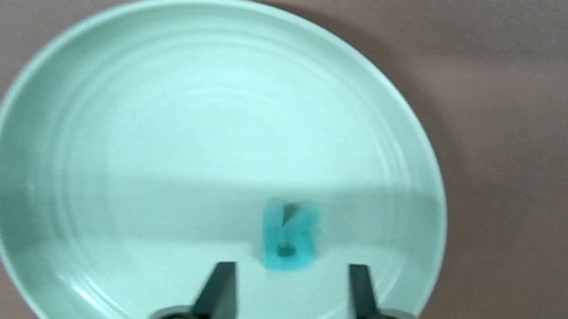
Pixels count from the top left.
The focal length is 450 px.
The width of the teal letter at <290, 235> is 2.8 cm.
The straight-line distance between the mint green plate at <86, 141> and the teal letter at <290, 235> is 10.3 cm.
